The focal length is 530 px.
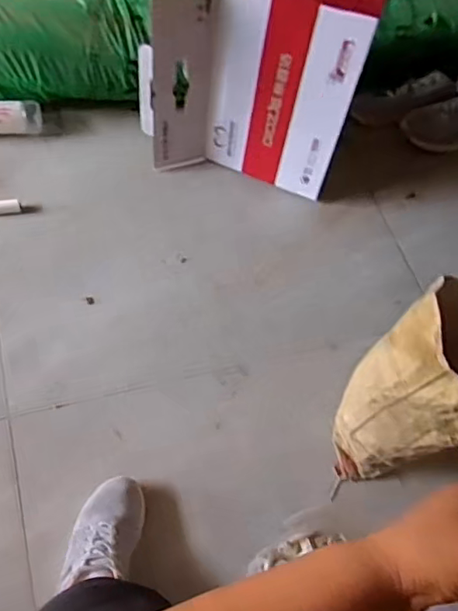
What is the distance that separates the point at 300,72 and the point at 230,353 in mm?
507

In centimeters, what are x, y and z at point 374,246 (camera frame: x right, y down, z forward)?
(28.5, -11.0, 113.7)

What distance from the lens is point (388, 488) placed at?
2.906 ft

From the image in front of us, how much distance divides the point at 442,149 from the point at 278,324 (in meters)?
0.59

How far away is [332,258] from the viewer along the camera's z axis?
1.08 meters

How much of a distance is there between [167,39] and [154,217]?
1.046 ft

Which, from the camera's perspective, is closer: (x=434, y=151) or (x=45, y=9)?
(x=45, y=9)

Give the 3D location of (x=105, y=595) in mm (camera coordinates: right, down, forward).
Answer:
(-103, 244, 407)

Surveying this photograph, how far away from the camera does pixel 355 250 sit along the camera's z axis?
1.11m

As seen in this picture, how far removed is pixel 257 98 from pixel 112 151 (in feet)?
1.13

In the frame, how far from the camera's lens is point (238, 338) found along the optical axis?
1001 mm

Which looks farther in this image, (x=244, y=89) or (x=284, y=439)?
(x=244, y=89)

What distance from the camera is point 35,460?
0.83 metres

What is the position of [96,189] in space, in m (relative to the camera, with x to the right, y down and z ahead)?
(-0.291, -0.246, 1.161)

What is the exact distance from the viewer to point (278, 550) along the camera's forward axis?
0.71 metres

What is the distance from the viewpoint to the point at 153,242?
1097 mm

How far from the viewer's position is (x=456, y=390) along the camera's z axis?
65.8 centimetres

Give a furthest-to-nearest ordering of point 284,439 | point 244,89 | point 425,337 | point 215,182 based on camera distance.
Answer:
point 215,182, point 244,89, point 284,439, point 425,337

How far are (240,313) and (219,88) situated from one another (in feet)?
1.41

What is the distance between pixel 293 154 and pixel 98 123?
0.47 m

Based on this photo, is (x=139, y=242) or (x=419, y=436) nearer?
(x=419, y=436)

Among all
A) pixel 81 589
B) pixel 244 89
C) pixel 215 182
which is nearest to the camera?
pixel 81 589

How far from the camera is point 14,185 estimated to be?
1138mm
